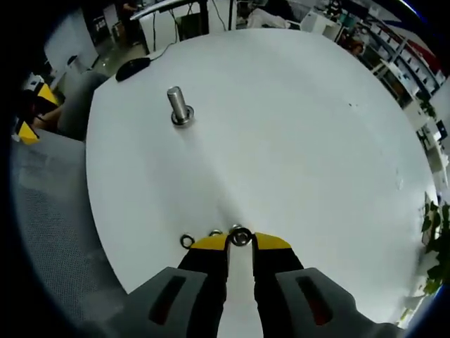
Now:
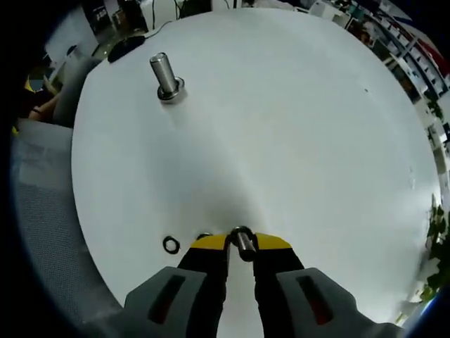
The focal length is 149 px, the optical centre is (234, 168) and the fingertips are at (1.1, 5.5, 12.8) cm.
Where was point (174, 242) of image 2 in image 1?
[190, 239]
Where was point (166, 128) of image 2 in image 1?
[178, 148]
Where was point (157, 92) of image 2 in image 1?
[171, 117]
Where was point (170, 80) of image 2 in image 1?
[183, 109]
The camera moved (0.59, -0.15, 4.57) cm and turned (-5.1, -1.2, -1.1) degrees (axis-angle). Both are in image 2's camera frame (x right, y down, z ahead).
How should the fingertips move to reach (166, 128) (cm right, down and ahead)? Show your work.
Match in image 1: (178, 148)
Lens distortion: too large to triangulate
Depth by eye ≈ 15.4 cm
Right of the camera ≈ -7.8 cm
Down from the camera ≈ -4.6 cm
From the fingertips = (right, down, depth) - fingertips = (-7.8, -4.6, 15.4) - (1.1, 5.5, 12.8) = (-8.9, -10.1, 2.6) cm
Between the fingers? no
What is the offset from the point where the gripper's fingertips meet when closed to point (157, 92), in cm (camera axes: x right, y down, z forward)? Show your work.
Match in image 1: (171, 117)
Lens distortion: too large to triangulate
Depth by eye ≈ 15.0 cm
Right of the camera ≈ -9.5 cm
Down from the camera ≈ -9.4 cm
From the fingertips = (right, down, depth) - fingertips = (-9.5, -9.4, 15.0) - (1.1, 5.5, 12.8) = (-10.6, -14.9, 2.2) cm
Between the fingers? no
